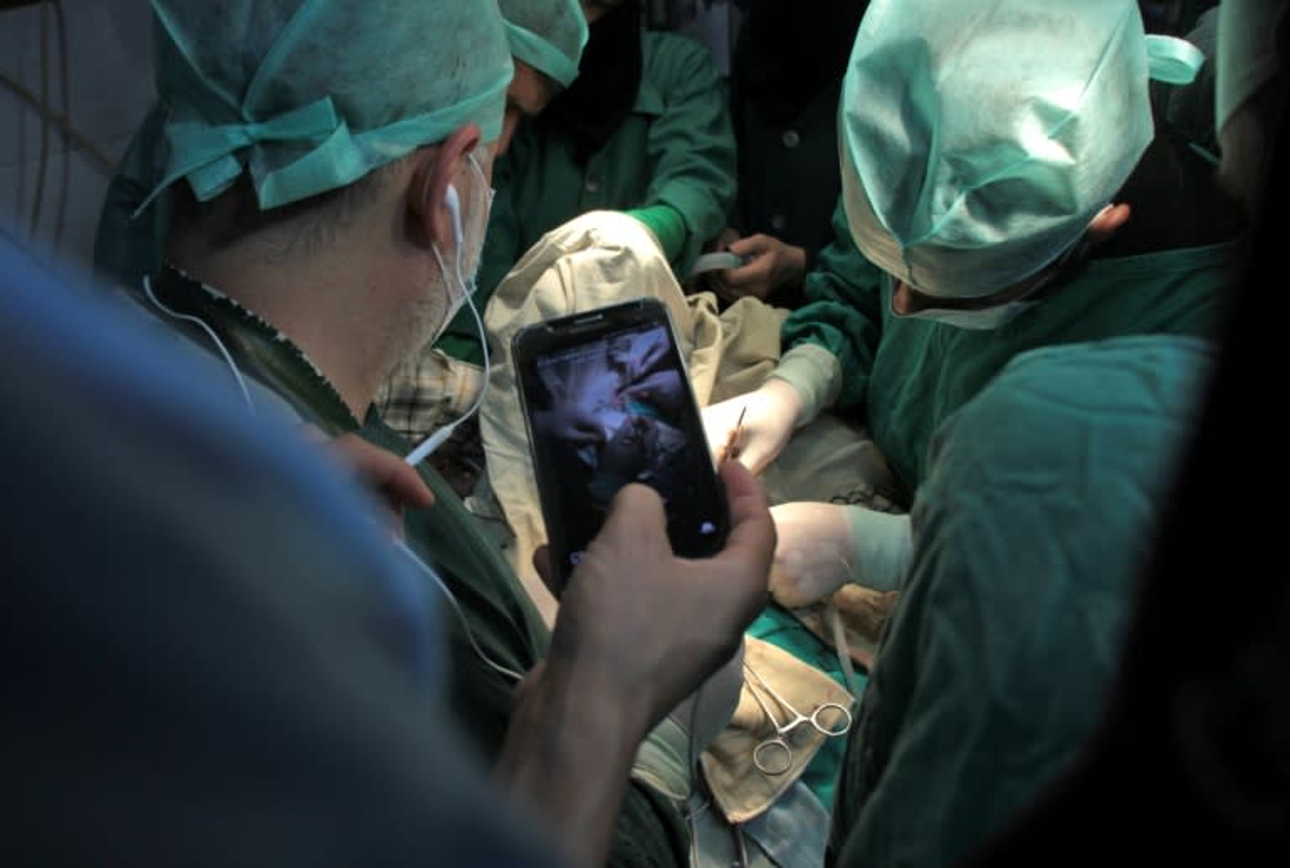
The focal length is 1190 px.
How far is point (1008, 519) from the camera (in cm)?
40.2
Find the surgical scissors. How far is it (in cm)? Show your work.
Pixel: (778, 742)
Edge pixels: (753, 749), (850, 711)
Apparent span = sqrt((850 - 753)^2 + (749 - 711)^2) = 104 px
Actual span: about 6.5 cm
Distance = focal length * actual span / apparent span = 1190 * 6.5 / 104 = 74.4 cm
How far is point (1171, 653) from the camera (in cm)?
32.9
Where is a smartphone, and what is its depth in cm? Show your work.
Pixel: (615, 425)
Edge pixels: (571, 314), (686, 556)
Apparent span = sqrt((686 - 571)^2 + (556 - 314)^2) = 268 px
Actual span: about 14.6 cm
Distance = focal length * actual span / apparent span = 1190 * 14.6 / 268 = 64.8 cm
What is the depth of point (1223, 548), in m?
0.326
